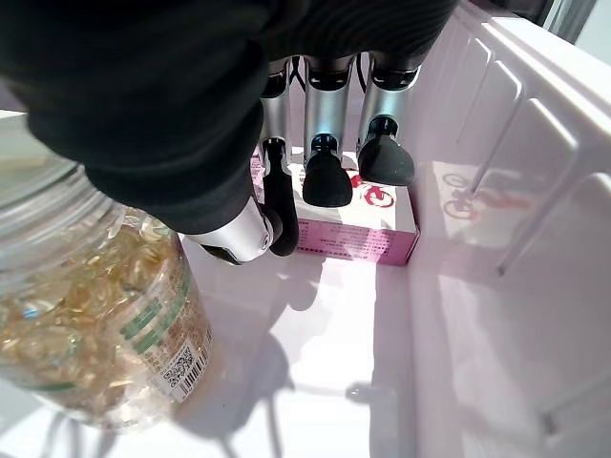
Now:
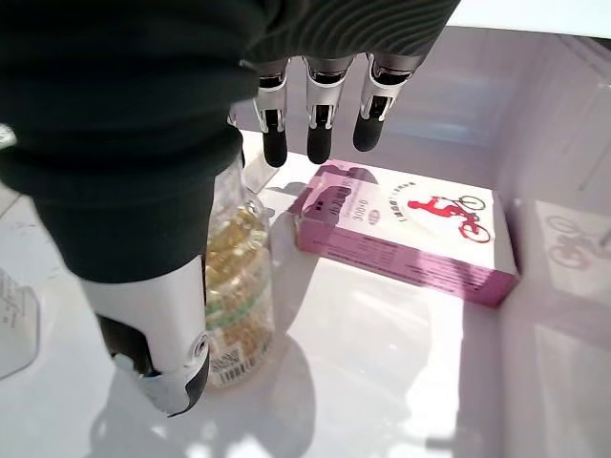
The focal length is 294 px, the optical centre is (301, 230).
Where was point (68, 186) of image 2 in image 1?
on the gripper
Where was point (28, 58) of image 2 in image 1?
on the gripper
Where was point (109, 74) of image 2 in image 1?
on the gripper
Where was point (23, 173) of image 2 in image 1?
on the gripper
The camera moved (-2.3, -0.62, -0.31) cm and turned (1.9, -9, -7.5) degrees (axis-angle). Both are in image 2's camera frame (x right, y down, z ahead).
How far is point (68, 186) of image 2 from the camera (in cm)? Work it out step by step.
Match in image 1: it moves with the camera, so can't triangulate
Depth ~ 4.3 cm
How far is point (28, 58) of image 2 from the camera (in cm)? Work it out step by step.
Match in image 1: it moves with the camera, so can't triangulate
Depth ~ 3.7 cm
